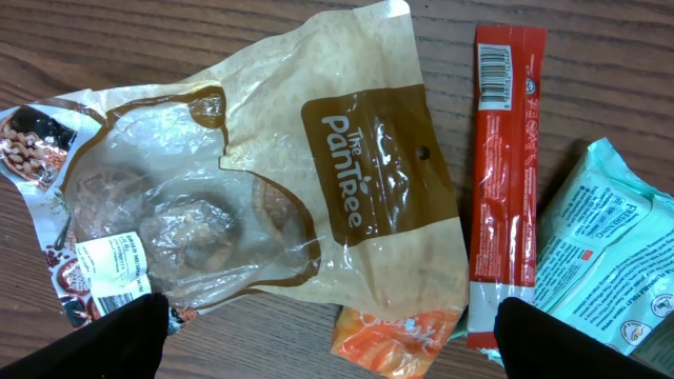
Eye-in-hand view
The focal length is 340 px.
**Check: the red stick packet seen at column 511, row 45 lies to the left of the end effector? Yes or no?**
No

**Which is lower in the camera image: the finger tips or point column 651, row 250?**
The finger tips

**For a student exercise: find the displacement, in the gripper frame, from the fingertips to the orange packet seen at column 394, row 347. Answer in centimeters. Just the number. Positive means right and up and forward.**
[3.2, -8.0, 5.7]

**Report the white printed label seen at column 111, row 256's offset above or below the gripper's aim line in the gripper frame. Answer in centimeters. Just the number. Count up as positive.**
-3.4

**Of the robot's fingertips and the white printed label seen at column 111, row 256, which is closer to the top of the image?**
The white printed label seen at column 111, row 256

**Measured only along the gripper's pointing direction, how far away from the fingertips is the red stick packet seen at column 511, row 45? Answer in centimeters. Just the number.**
10.4

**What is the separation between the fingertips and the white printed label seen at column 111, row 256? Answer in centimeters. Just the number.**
14.2

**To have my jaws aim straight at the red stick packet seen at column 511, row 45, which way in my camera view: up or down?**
up

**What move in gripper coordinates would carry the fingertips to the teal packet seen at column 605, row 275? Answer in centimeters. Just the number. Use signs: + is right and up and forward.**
[12.8, -3.3, 5.8]

